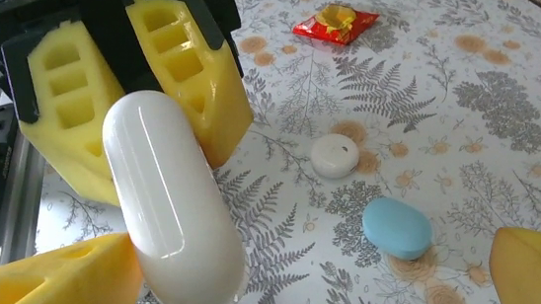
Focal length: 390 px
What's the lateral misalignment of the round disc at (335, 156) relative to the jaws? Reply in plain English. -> The arm's lateral step to align the jaws with the round disc at (335, 156) is 0.9 inches to the right.
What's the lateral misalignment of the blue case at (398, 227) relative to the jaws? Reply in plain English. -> The arm's lateral step to align the jaws with the blue case at (398, 227) is 2.8 inches to the right.
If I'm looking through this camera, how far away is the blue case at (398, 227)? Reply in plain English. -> Along the camera's viewing axis, the blue case at (398, 227) is 12.5 inches out.
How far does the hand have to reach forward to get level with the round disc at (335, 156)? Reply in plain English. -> Looking down the gripper's axis, the fingertips are behind the round disc at (335, 156) by 10.0 inches.
